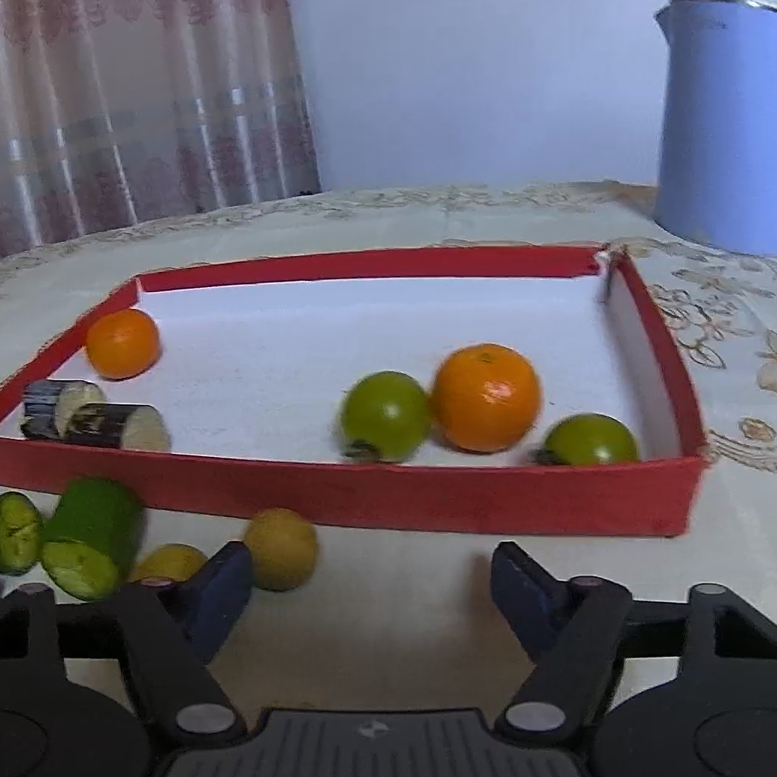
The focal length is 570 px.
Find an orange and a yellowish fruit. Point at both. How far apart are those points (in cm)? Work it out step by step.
Orange: at (487, 397), depth ≈ 20.0 cm
Yellowish fruit: at (282, 543), depth ≈ 16.5 cm
Difference in the image plane ≈ 8.1 cm
Depth difference = 20.0 - 16.5 = 3.5 cm
Total distance = √(difference in the image plane² + depth difference²) = √(8.1² + 3.5²) = 8.8 cm
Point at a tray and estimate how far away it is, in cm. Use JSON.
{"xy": [265, 343], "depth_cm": 31.2}
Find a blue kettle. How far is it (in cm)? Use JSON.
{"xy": [737, 180], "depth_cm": 36.1}
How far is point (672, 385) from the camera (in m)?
0.195
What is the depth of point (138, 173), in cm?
94.0
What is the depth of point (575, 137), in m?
0.945
